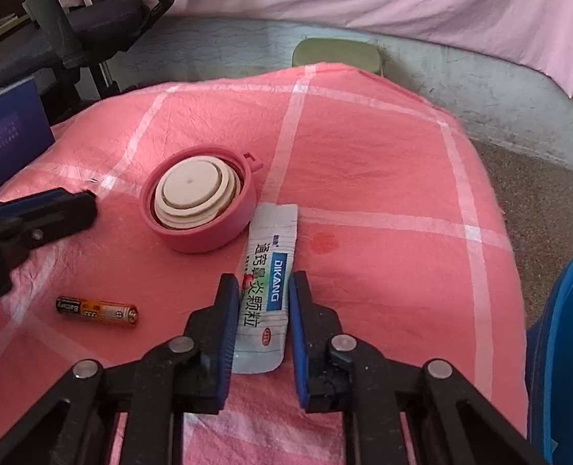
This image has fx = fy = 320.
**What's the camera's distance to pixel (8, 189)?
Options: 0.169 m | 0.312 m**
0.169 m

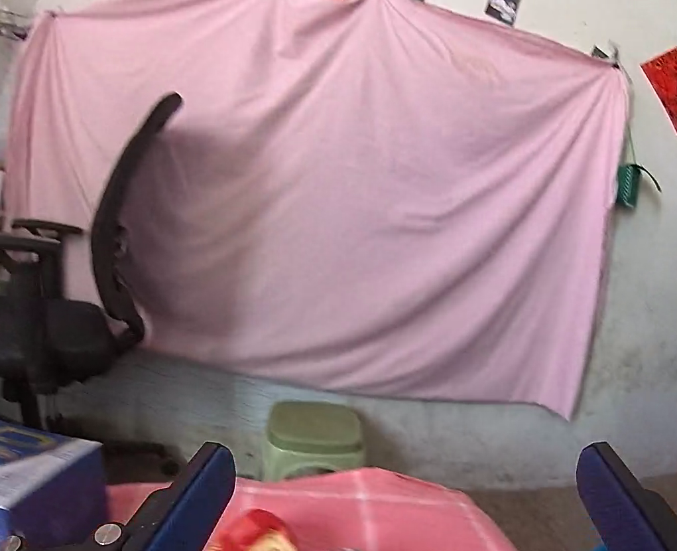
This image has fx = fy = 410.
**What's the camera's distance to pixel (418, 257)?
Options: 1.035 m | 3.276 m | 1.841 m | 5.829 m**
1.035 m

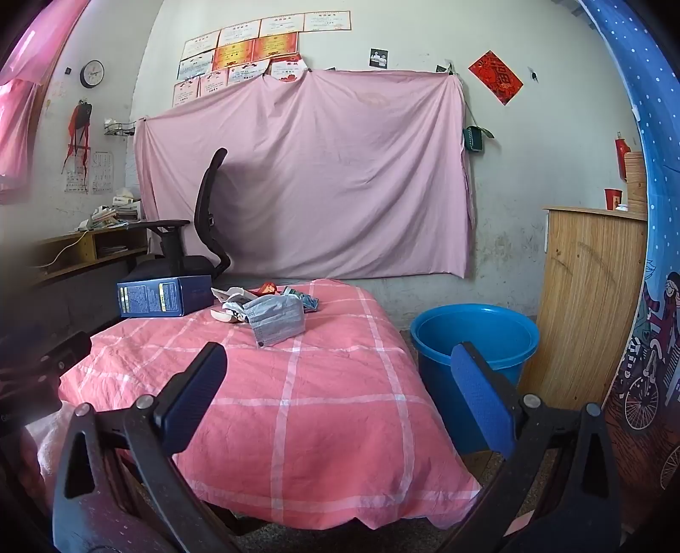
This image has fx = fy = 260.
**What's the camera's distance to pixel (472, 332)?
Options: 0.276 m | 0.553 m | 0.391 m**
0.553 m

